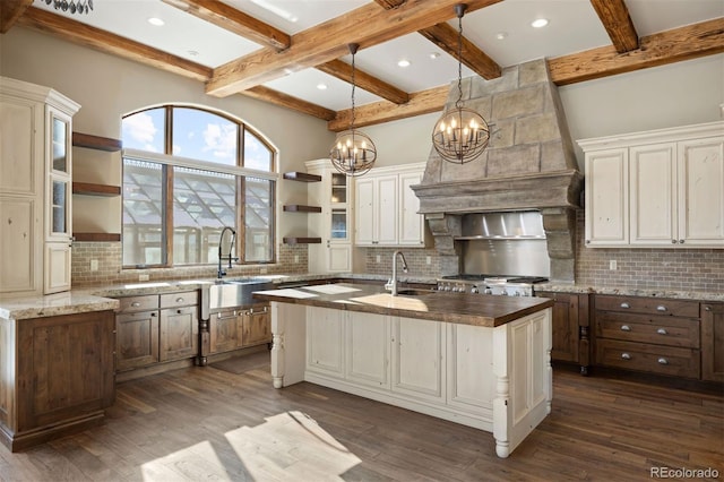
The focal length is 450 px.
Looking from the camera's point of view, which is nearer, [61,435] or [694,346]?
[61,435]

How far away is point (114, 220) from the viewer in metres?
4.91

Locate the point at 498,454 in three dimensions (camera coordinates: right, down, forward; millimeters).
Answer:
(884, 1383, 2930)

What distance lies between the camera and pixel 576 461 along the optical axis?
9.42 ft

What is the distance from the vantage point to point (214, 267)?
591 centimetres

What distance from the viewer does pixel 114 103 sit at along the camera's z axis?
16.1 ft

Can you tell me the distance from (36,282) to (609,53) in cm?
595

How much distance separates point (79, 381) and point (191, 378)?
1.40m

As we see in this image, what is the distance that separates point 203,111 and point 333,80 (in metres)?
1.75

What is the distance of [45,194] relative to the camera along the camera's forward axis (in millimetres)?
3744

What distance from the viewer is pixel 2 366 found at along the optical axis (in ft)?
10.6

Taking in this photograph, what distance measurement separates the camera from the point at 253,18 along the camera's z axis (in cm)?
423

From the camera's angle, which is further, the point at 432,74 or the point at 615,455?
the point at 432,74

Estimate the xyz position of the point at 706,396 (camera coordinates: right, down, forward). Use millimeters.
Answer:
(3164, 1429, 4148)

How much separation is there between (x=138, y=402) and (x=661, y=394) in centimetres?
475

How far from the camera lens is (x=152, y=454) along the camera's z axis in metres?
2.96

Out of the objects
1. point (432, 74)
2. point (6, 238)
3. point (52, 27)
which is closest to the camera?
point (6, 238)

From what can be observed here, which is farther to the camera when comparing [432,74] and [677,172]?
[432,74]

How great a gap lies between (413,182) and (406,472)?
4.34m

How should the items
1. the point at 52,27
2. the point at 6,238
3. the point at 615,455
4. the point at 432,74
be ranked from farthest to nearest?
the point at 432,74 → the point at 52,27 → the point at 6,238 → the point at 615,455

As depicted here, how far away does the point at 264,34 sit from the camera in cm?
433

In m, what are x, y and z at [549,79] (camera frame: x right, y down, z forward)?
(2.16, -1.86, 5.21)

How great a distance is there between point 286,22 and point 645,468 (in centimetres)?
455
